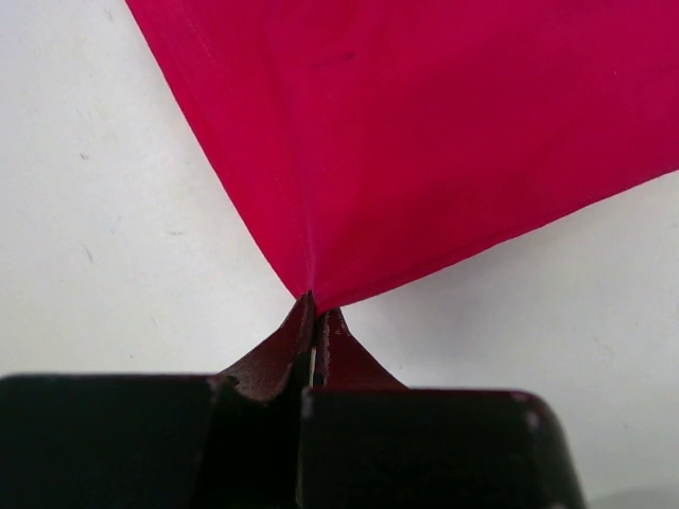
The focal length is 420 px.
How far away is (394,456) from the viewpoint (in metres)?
0.030

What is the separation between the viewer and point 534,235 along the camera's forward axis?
0.615 ft

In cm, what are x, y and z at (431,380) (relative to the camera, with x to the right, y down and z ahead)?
(5.0, 6.5, 22.0)

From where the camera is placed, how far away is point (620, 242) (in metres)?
0.183

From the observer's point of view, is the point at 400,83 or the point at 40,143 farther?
the point at 40,143

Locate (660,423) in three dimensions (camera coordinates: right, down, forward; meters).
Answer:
(0.166, 0.085, 0.211)

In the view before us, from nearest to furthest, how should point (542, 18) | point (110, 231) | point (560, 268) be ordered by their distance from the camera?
1. point (542, 18)
2. point (560, 268)
3. point (110, 231)

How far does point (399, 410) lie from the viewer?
32 millimetres

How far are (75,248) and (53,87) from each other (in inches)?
3.18

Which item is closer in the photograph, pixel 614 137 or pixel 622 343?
pixel 614 137

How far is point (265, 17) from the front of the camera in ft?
0.543

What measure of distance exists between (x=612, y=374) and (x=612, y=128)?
0.393ft

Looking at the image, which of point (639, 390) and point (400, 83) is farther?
point (639, 390)

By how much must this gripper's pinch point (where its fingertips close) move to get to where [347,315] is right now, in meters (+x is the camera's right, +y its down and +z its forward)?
(0.011, 0.012, 0.065)

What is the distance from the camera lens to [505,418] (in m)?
0.032

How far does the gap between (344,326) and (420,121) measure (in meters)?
0.104

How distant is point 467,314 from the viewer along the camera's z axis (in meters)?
0.205

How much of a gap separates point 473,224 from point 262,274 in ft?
0.346

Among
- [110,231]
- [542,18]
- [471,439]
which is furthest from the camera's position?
[110,231]

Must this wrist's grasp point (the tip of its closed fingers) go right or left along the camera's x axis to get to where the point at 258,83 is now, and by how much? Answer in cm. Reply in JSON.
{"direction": "left", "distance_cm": 2.8}

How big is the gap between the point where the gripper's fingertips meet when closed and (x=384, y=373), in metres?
0.070

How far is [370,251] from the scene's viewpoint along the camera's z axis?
196 mm

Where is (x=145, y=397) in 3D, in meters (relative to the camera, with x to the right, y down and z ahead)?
(-0.015, 0.011, 0.033)

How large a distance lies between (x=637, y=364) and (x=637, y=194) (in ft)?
0.282

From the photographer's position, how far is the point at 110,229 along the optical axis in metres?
0.215

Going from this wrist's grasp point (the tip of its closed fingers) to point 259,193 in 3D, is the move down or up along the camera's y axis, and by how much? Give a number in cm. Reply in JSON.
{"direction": "up", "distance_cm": 4.7}
